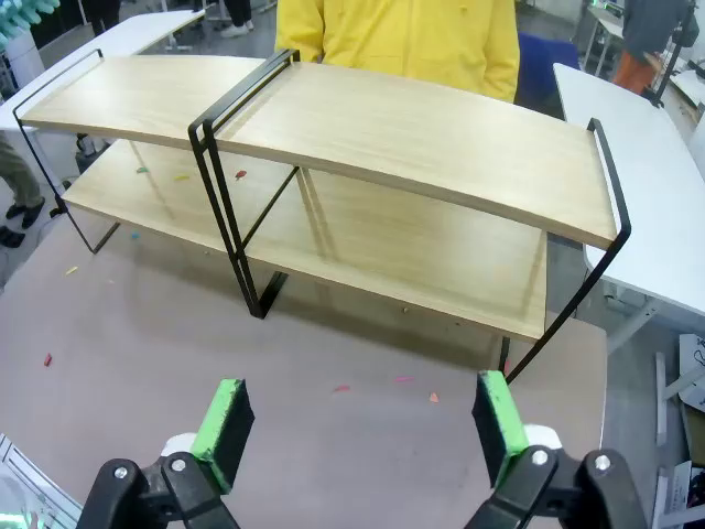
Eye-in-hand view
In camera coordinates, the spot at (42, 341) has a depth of 59 centimetres.
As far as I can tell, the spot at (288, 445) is 52 centimetres from the camera.
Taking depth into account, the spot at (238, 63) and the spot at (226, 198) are 21 centimetres apart.
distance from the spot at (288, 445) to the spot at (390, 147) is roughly 41 centimetres
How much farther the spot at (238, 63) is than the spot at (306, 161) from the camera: 12 centimetres.
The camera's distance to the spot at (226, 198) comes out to 43 centimetres.
